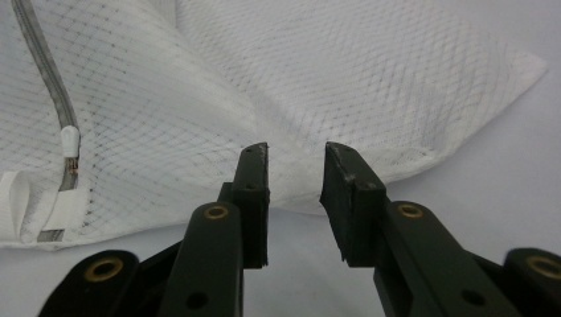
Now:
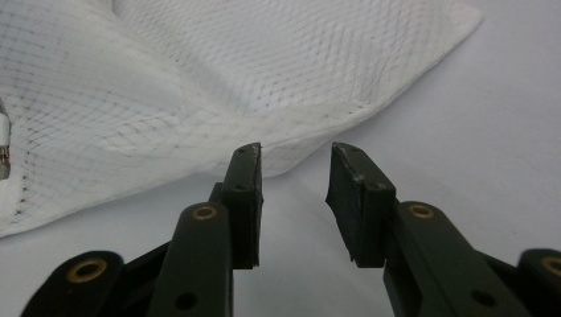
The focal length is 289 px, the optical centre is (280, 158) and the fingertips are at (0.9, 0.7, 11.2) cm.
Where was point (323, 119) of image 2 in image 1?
[389, 165]
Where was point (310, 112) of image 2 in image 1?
[374, 154]
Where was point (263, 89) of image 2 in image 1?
[324, 122]
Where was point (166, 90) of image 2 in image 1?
[234, 119]
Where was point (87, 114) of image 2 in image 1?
[156, 136]
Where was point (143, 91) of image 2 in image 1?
[210, 118]
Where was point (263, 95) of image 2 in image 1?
[324, 129]
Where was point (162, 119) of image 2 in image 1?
[232, 151]
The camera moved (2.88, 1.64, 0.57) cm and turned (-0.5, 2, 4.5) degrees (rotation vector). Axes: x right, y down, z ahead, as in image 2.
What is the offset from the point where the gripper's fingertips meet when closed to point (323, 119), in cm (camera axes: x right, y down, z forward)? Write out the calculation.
Match in image 1: (389, 165)
Lens distortion: small
With the camera's turn undone = (389, 165) rotated by (0.5, -2, -4.5) degrees = (378, 154)
Shift in x = 378 - 323 = 55 px
Pixels from centre = 378 - 280 = 98 px
Depth = (focal length · move right - pixels from centre · move ahead) / shift = (289 · 2.88 - 98 · 0.57) / 55 = (832.32 - 55.86) / 55 = 776.46 / 55 = 14.1 cm
Right of the camera = (x - centre x) · depth / focal length = (323 - 280) · 14.1 / 289 = 2.1 cm
Down from the camera = (y - centre y) · depth / focal length = (119 - 158) · 14.1 / 289 = -1.9 cm
Offset = (right, down, depth) - fingertips = (2.1, -1.9, 14.1) - (0.9, 0.7, 11.2) = (1.2, -2.6, 2.9) cm
Between the fingers? no
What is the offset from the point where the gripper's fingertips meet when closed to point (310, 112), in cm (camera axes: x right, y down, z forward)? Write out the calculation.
Match in image 1: (374, 154)
Lens distortion: small
With the camera's turn undone = (374, 154) rotated by (0.5, -2, -4.5) degrees = (362, 145)
Shift in x = 362 - 310 = 52 px
Pixels from centre = 362 - 280 = 82 px
Depth = (focal length · move right - pixels from centre · move ahead) / shift = (289 · 2.88 - 82 · 0.57) / 52 = (832.32 - 46.74) / 52 = 785.58 / 52 = 15.1 cm
Right of the camera = (x - centre x) · depth / focal length = (310 - 280) · 15.1 / 289 = 1.6 cm
Down from the camera = (y - centre y) · depth / focal length = (112 - 158) · 15.1 / 289 = -2.4 cm
Offset = (right, down, depth) - fingertips = (1.6, -2.4, 15.1) - (0.9, 0.7, 11.2) = (0.7, -3.1, 3.9) cm
Between the fingers? no
